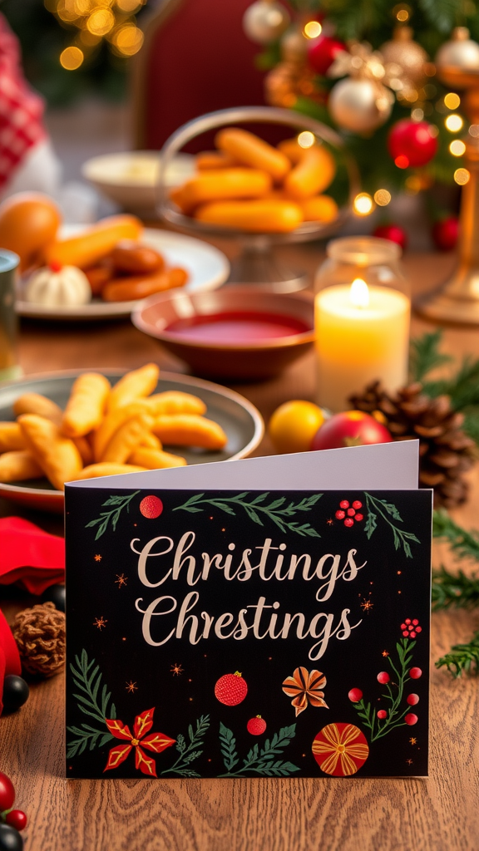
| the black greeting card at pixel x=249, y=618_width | 0.161 m |
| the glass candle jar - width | 0.074 m |
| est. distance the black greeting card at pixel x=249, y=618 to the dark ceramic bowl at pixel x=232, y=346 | 0.412 m |
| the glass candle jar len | 0.134 m |
